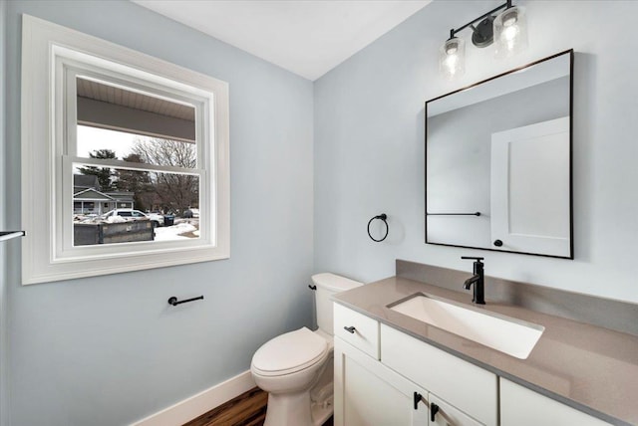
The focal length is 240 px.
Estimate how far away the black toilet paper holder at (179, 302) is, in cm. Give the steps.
Edge pixels: (167, 300), (204, 298)
Actual span ≈ 22.0 cm
Span in pixels = √((204 − 167)² + (300 − 298)²) = 37 px
Distance from the camera = focal length × actual span ÷ span in pixels = 240 × 22.0 ÷ 37 = 142.7 cm
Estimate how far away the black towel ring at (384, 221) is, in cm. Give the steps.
Edge pixels: (377, 214), (377, 242)
Actual span ≈ 18.3 cm
Span in pixels = 242 − 214 = 28 px
Distance from the camera = focal length × actual span ÷ span in pixels = 240 × 18.3 ÷ 28 = 156.9 cm
